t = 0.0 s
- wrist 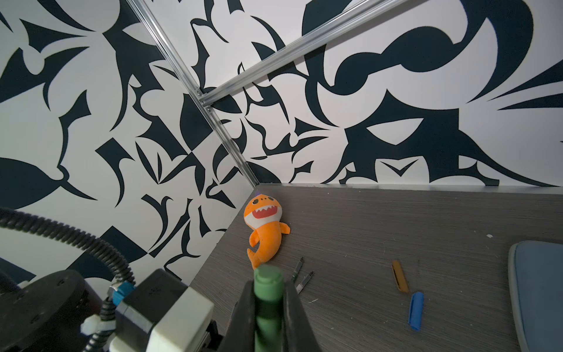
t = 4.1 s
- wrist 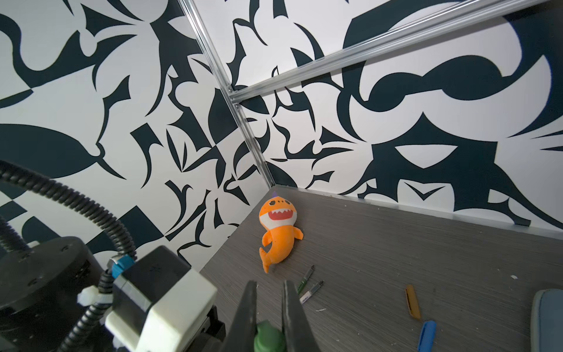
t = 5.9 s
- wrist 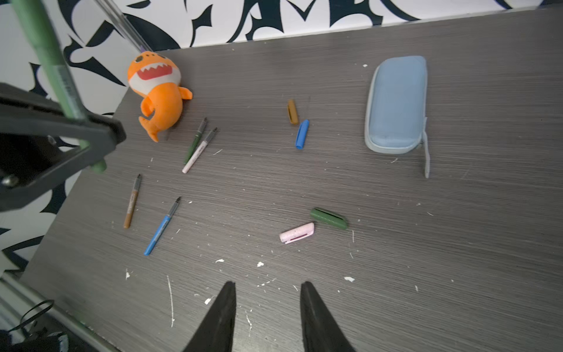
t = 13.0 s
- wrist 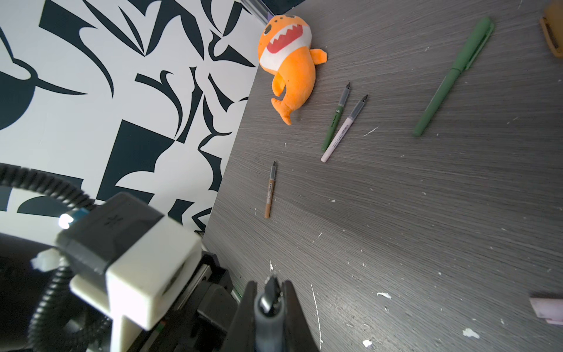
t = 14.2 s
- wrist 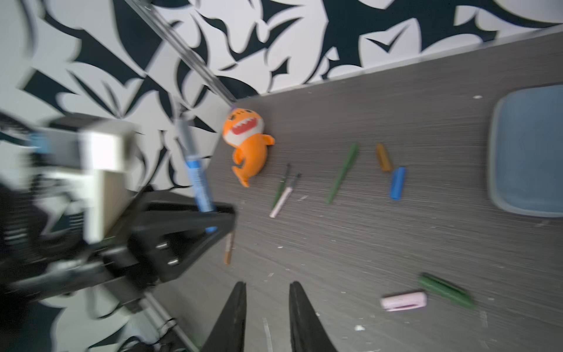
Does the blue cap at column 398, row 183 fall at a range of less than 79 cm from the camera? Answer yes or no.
Yes
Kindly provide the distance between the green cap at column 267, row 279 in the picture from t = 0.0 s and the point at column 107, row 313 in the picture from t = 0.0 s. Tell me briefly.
Roughly 12.3 cm in a straight line.
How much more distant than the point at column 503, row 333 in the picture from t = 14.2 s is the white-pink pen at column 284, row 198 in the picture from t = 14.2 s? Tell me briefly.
I'd say 24.6 cm.
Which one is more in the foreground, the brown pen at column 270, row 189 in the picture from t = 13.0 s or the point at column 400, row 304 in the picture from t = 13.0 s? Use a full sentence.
The point at column 400, row 304 in the picture from t = 13.0 s is closer.
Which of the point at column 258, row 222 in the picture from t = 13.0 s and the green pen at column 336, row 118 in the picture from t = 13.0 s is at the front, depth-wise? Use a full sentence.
The green pen at column 336, row 118 in the picture from t = 13.0 s is in front.
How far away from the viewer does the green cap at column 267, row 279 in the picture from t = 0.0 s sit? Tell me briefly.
I'd say 8.0 cm.
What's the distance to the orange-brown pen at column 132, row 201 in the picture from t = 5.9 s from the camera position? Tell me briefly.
It's 45.4 cm away.
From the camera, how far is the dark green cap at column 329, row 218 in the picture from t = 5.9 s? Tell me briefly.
I'd say 31.2 cm.
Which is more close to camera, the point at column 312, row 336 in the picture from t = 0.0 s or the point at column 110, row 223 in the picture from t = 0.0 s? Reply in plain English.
Should be the point at column 312, row 336 in the picture from t = 0.0 s.
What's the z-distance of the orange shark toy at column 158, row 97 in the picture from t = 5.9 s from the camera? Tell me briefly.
About 48.1 cm from the camera.
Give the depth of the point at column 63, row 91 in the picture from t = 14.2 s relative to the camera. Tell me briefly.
About 48.9 cm.
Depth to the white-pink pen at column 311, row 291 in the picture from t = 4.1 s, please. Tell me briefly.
Maybe 48.0 cm.
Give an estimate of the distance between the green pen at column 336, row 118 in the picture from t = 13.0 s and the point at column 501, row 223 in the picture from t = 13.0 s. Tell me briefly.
Close to 23.9 cm.
